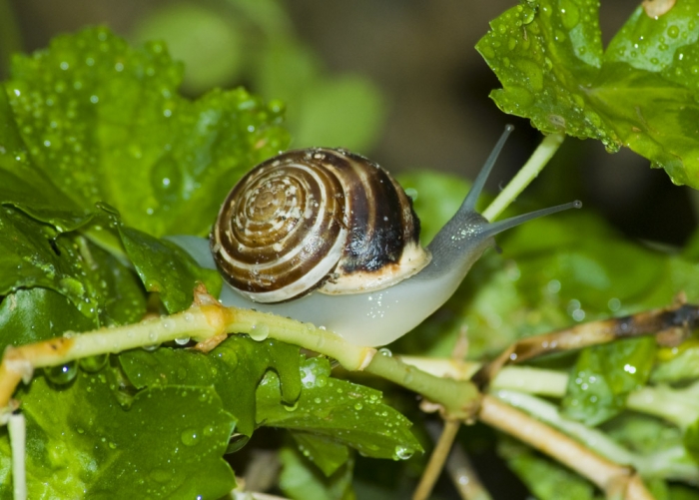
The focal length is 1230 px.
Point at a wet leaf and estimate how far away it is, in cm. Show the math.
Pixel: (134, 132)
Edges: (6, 86), (248, 168)
Apparent span = √((248 - 6)² + (168 - 86)²) = 256 px
Real span ≈ 2.7 cm
Distance from the camera = focal length × real span / apparent span = 1230 × 2.7 / 256 = 13.0 cm
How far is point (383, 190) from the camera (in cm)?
12.5
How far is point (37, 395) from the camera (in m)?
0.10
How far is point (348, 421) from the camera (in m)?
0.11
